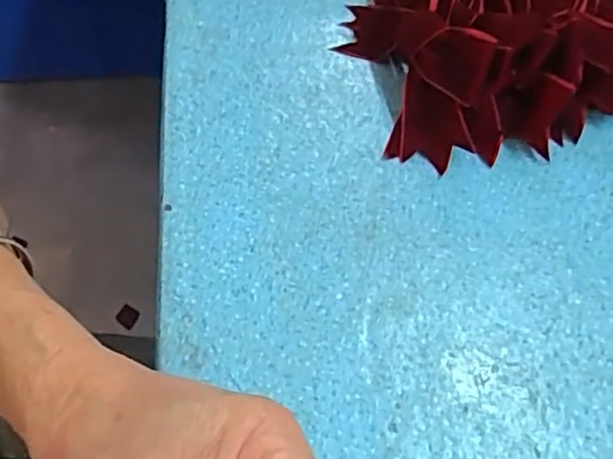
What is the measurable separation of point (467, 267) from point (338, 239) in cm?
7.2

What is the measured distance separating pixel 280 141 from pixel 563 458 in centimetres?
22.9

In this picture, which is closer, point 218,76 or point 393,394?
point 393,394

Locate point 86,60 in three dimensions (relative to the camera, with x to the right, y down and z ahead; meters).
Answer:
(-0.443, -0.342, 1.317)

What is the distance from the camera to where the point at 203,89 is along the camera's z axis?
0.424 m

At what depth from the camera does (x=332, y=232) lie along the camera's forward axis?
370mm

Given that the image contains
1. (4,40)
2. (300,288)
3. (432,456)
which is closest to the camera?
(432,456)

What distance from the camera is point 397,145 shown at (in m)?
0.408

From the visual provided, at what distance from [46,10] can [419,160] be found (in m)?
1.063

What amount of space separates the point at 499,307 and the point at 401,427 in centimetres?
8.8

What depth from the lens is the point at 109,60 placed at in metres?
1.317

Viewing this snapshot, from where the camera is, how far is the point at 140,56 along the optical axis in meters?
1.305

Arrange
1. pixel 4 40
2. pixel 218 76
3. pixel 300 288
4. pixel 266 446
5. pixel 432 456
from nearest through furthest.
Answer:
pixel 266 446 < pixel 432 456 < pixel 300 288 < pixel 218 76 < pixel 4 40

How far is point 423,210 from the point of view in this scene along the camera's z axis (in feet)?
1.261

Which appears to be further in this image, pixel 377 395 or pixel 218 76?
pixel 218 76

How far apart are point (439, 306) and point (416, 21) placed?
18.9 cm

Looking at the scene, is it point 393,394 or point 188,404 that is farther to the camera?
point 393,394

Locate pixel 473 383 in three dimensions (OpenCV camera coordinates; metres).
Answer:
(0.081, 0.075, 0.325)

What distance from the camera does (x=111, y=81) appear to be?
4.458 ft

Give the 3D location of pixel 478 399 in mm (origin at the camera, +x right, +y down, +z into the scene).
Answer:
(82, 81, 320)

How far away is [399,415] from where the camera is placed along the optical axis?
31.2cm

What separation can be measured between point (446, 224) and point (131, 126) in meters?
1.112

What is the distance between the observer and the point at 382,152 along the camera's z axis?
40.6 cm
